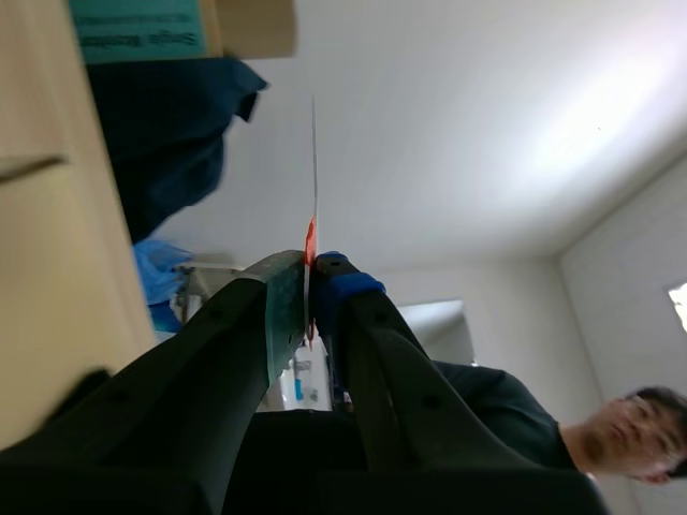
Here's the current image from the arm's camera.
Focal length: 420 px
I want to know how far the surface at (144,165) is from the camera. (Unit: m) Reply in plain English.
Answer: Looks like 0.50 metres.
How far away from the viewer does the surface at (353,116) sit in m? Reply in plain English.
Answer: 1.27 metres, roughly.
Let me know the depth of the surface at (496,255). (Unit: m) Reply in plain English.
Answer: About 2.43 metres.
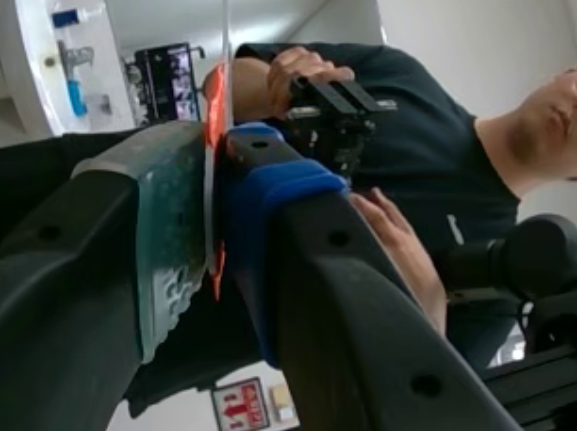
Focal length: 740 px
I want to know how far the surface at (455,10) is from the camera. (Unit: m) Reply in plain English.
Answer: Looks like 2.44 metres.
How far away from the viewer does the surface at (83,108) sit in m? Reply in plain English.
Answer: 2.40 metres, roughly.
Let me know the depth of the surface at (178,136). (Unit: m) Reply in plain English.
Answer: About 0.12 metres.
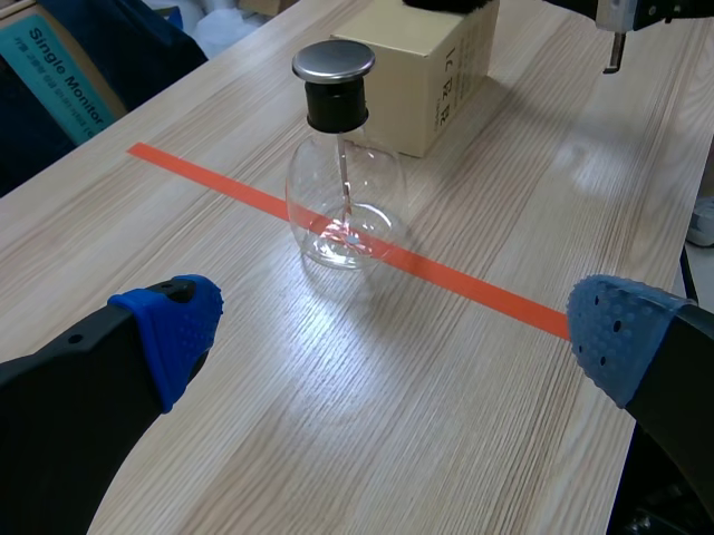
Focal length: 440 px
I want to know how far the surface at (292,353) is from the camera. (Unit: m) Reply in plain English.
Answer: Looks like 0.31 metres.
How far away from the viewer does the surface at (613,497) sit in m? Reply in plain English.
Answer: 0.24 metres, roughly.
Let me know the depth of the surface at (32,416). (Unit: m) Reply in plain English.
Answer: About 0.06 metres.
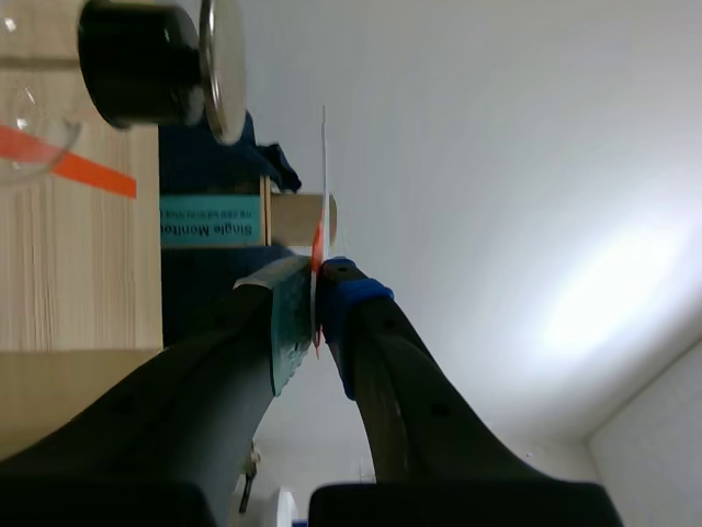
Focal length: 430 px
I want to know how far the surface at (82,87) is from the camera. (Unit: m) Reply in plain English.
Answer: Looks like 0.13 metres.
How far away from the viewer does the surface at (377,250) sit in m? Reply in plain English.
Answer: 1.28 metres, roughly.
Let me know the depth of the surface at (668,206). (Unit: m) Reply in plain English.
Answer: About 1.18 metres.
